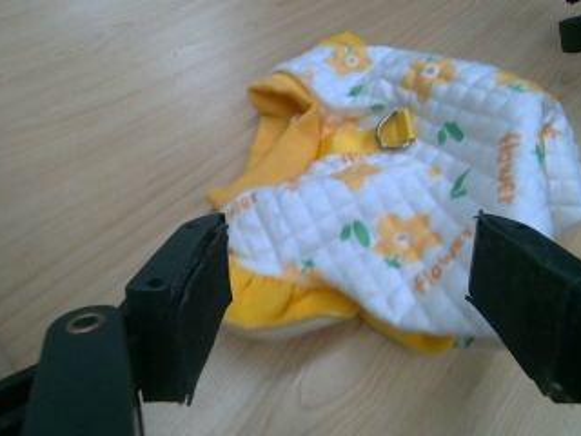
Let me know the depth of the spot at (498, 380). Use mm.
174 mm

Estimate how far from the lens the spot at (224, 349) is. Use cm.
17.8 cm

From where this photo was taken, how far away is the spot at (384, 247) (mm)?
169 mm

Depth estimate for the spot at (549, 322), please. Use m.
0.071 m

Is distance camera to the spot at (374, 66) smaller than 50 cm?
yes

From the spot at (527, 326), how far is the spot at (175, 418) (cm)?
14.1 cm

